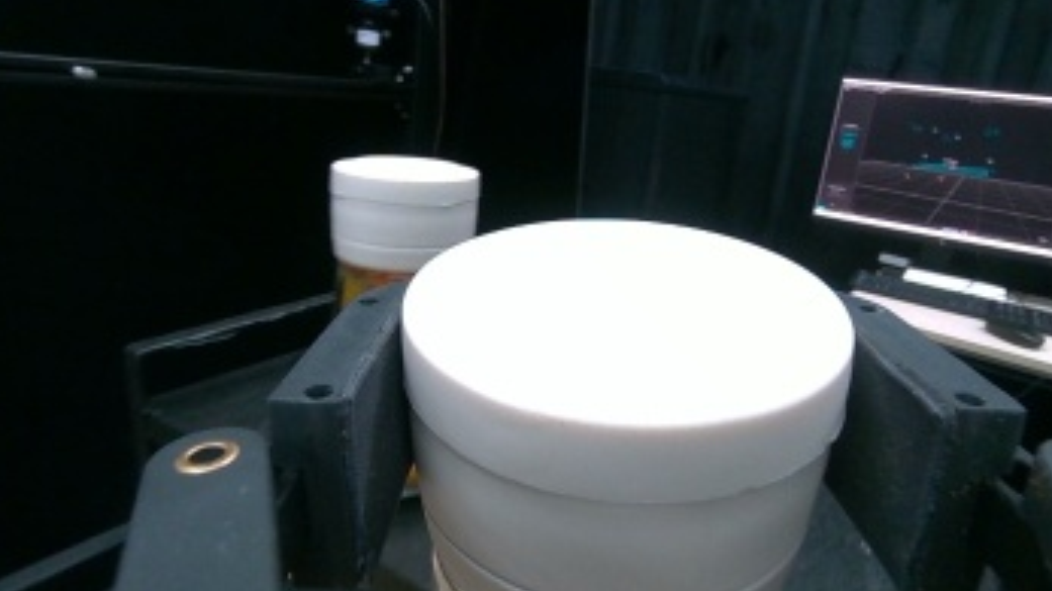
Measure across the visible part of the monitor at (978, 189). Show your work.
True span ≈ 39.6 cm
Endpoints: (970, 246), (993, 91)
Span in the image = √((993 - 970)² + (246 - 91)²) = 157 px
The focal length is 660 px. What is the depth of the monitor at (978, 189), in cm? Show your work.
Depth = focal length · true span / span in the image = 660 · 39.6 / 157 = 166.5 cm
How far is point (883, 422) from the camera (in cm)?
7.9
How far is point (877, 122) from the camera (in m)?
1.80
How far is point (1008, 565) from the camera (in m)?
0.07
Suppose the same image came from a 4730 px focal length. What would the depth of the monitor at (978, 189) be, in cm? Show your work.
Depth = focal length · true span / span in the image = 4730 · 39.6 / 157 = 1193.0 cm
